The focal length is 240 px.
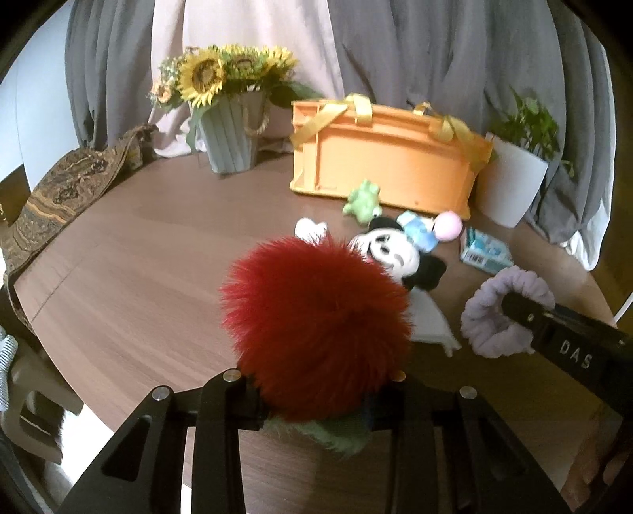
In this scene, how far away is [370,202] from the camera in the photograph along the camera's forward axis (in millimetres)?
274

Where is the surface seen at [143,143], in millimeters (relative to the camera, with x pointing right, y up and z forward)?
(-473, 349, 488)

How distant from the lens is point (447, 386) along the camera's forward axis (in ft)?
0.472

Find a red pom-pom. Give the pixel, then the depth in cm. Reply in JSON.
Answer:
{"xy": [316, 324], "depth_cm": 7.1}

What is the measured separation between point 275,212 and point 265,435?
26.0 cm

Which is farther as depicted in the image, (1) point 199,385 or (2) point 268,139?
(2) point 268,139

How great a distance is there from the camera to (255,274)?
7.7 centimetres

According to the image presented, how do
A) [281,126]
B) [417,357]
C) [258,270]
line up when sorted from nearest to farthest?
1. [258,270]
2. [417,357]
3. [281,126]

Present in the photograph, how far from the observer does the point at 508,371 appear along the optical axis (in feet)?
0.478

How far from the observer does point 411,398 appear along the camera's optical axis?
64mm

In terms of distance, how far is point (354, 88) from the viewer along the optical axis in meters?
0.446

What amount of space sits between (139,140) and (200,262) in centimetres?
54.5

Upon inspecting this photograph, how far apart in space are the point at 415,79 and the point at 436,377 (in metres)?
0.524

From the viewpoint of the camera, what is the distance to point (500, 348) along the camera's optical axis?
0.455 feet

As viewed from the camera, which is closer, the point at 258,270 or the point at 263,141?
the point at 258,270

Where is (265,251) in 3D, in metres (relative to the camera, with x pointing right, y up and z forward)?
(-0.016, 0.006, 0.081)

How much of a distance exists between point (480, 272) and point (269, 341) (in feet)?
0.903

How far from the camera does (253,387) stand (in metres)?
0.074
